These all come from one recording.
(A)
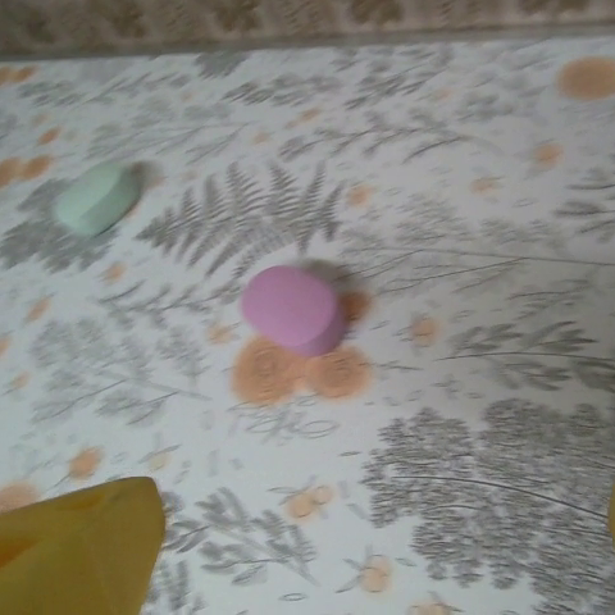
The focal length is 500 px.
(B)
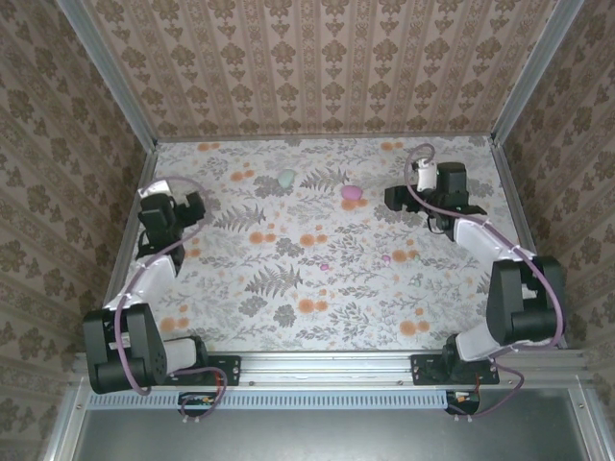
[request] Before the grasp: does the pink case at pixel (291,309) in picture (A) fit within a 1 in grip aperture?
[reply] nope
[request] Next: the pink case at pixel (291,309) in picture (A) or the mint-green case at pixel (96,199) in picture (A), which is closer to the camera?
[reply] The pink case is closer.
